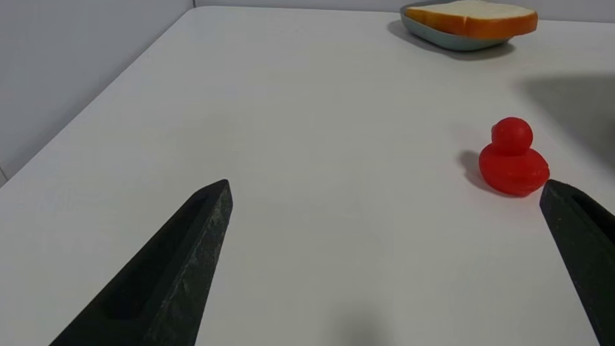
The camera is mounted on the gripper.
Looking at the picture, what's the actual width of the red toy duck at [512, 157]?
About 40 millimetres.
